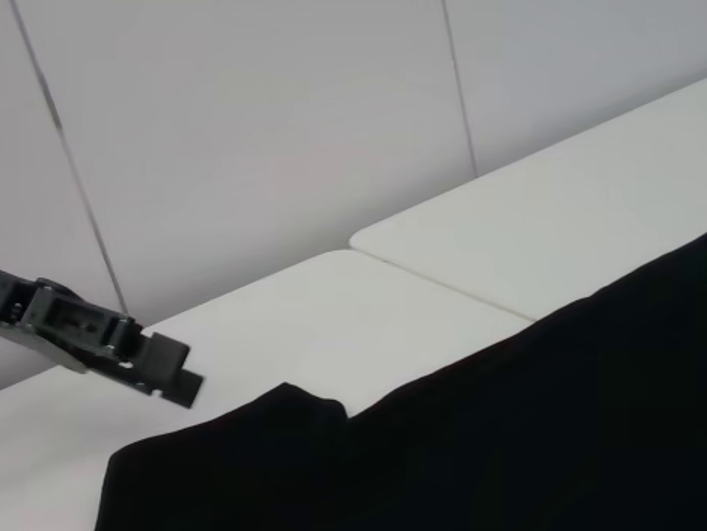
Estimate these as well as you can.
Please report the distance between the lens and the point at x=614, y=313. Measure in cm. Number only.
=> 60.1
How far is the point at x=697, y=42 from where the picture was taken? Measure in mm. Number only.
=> 1043
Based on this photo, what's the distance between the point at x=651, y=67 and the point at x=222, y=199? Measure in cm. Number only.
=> 51.8
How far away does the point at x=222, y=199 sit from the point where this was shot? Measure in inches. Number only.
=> 32.4
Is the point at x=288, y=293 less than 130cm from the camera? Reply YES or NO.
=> YES
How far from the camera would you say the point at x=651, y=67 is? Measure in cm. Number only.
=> 102.5
